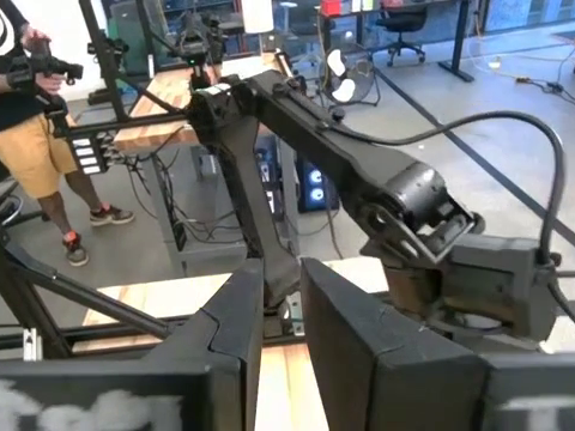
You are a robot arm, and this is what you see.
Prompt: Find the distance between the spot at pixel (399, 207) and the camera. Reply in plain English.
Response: 0.32 m or so.

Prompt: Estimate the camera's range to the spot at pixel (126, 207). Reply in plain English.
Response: 2.58 m, roughly.

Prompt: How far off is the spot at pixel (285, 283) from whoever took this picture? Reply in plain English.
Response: Somewhere near 0.57 m.

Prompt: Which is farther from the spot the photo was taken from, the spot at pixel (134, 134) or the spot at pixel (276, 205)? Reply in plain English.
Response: The spot at pixel (276, 205) is farther.

